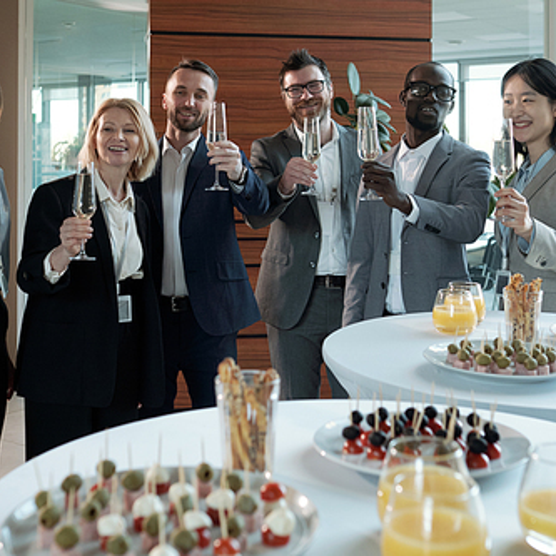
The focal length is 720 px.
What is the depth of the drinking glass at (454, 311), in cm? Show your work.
Endpoints: (454, 288), (454, 335)
Physical size: about 13.2 cm
Apparent size = 335 - 288 = 47 px
Distance = focal length * physical size / apparent size = 720 * 13.2 / 47 = 202.2 cm
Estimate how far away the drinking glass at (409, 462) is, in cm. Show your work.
Endpoints: (379, 479), (472, 479)
Physical size: about 10.0 cm
Apparent size = 472 - 379 = 93 px
Distance = focal length * physical size / apparent size = 720 * 10.0 / 93 = 77.4 cm
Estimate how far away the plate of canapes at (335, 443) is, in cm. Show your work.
Endpoints: (313, 445), (529, 449)
Physical size: about 32.6 cm
Apparent size = sqrt((529 - 313)^2 + (449 - 445)^2) = 216 px
Distance = focal length * physical size / apparent size = 720 * 32.6 / 216 = 108.7 cm
